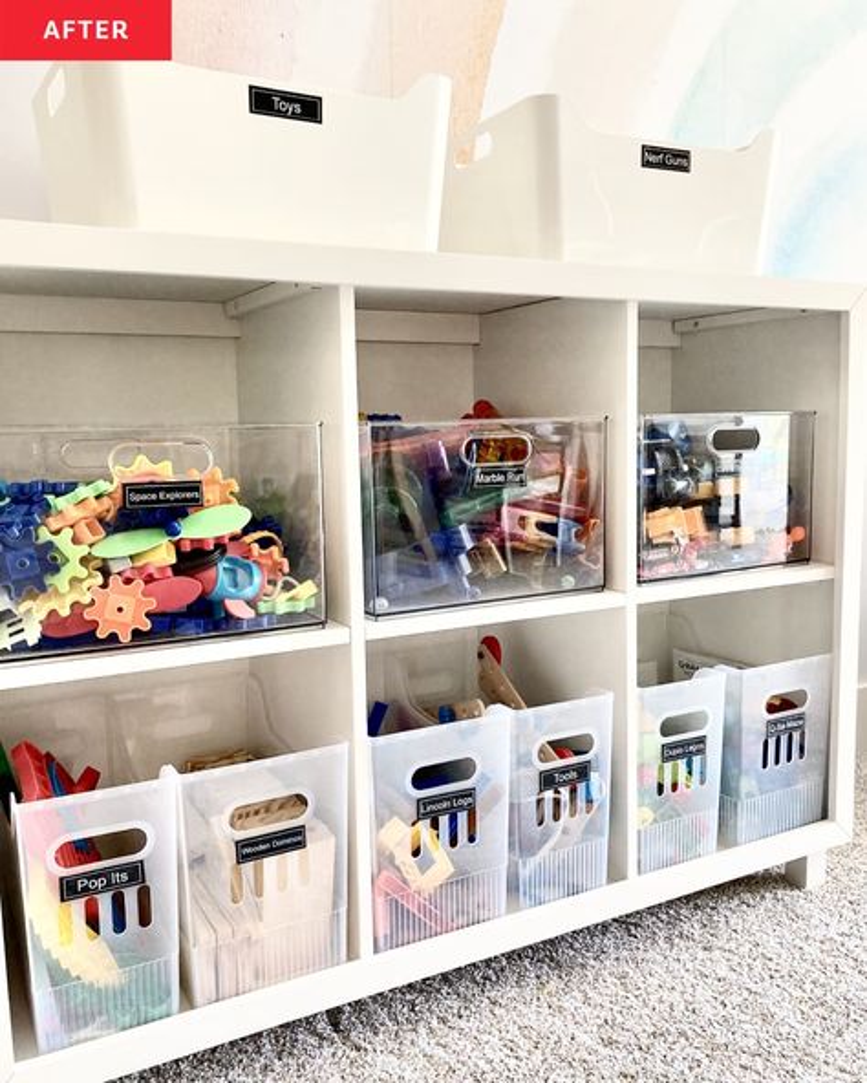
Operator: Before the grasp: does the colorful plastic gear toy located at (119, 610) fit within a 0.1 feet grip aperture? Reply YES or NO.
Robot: NO
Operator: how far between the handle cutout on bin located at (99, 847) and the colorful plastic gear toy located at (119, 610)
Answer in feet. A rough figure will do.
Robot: 1
